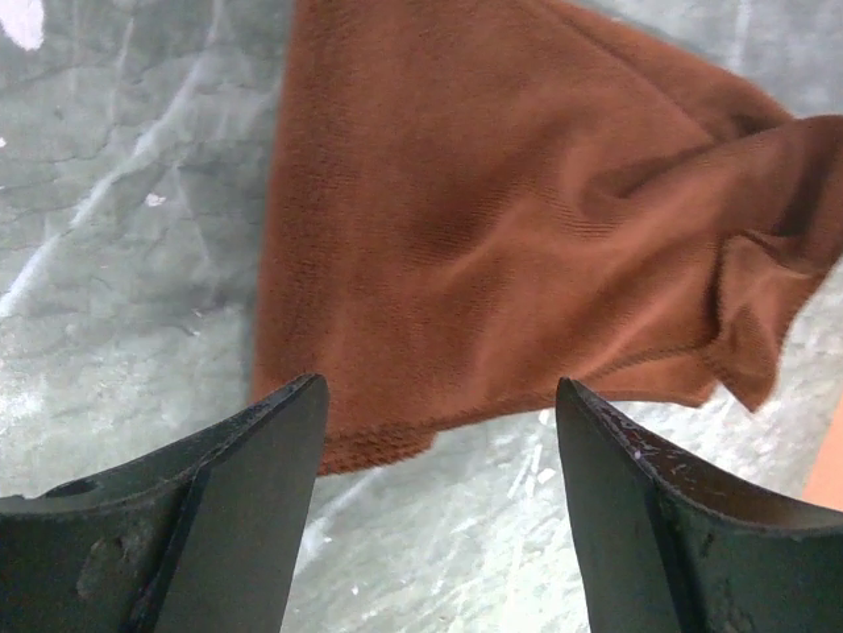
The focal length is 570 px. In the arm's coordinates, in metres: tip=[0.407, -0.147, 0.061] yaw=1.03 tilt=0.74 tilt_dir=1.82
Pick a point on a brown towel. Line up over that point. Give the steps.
Brown towel: pixel (560, 210)
Where the gripper would land: (365, 324)
Error right in the picture ≈ 0.077 m
Error up in the picture ≈ 0.031 m
Picture right, in the arm's axes = (cos(yaw), sin(yaw)) = (cos(1.03), sin(1.03)) = (0.515, 0.857)
Picture up, in the arm's axes = (-sin(yaw), cos(yaw)) = (-0.857, 0.515)
Move = error right × picture right + error up × picture up = 0.077 × (0.515, 0.857) + 0.031 × (-0.857, 0.515) = (0.013, 0.082) m
Goal = tip + move = (0.407, -0.147) + (0.013, 0.082) = (0.420, -0.065) m
Length of the move = √(0.013² + 0.082²) = 0.083 m
Lined up already (within 0.02 m)? 0.083 ≥ 0.02, so no
